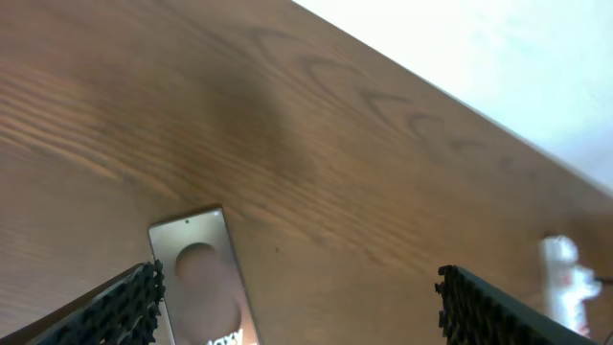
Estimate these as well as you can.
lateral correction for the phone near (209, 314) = left
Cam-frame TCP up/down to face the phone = down
